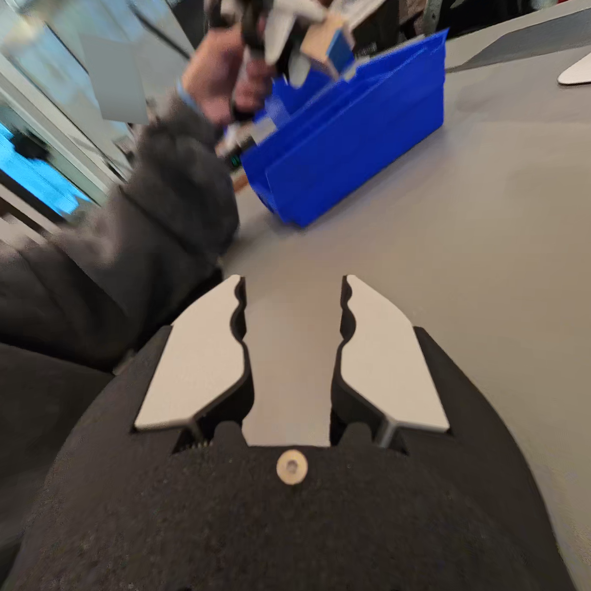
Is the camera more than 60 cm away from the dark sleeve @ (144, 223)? no
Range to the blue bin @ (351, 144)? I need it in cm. approx. 33.5 cm
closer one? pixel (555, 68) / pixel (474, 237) pixel (474, 237)
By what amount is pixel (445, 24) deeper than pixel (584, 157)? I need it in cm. approx. 108.0 cm
